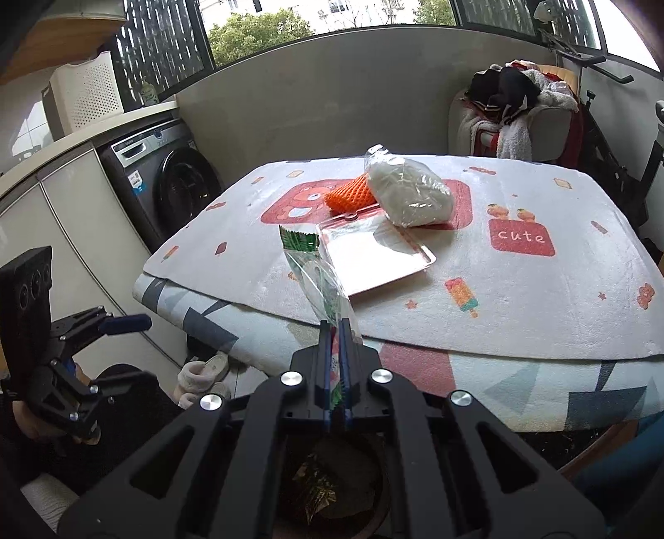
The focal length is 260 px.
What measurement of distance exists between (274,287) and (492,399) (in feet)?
0.874

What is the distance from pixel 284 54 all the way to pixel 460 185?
1064 millimetres

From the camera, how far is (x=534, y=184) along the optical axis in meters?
0.355

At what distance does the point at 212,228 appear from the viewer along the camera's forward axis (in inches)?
19.94

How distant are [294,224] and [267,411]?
0.380 meters

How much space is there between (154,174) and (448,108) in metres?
1.411

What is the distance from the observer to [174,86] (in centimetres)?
97.2

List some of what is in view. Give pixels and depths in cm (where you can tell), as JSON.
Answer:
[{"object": "gold wrapper", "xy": [315, 486]}, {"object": "white filled plastic bag", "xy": [409, 200], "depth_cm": 28.7}, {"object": "orange foam net", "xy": [348, 196]}, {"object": "clear plastic tray", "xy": [372, 253]}, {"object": "bin", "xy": [365, 468], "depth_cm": 34.0}, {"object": "washing machine", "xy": [166, 182], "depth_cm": 81.1}]

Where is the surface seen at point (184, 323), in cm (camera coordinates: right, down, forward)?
(-20.8, 8.2, 31.2)

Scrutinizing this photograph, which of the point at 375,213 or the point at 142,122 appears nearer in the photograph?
the point at 375,213

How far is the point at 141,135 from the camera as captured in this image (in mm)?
685

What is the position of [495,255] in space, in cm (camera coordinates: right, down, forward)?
(19.1, -1.2, 25.6)

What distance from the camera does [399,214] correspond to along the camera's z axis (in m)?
0.291

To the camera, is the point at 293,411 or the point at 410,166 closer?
the point at 293,411

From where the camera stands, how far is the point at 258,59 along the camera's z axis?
876 millimetres

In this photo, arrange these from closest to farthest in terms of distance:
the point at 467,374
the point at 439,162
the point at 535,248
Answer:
the point at 467,374 < the point at 535,248 < the point at 439,162

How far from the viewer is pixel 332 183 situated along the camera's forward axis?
523 mm

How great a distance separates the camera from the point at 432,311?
227 mm
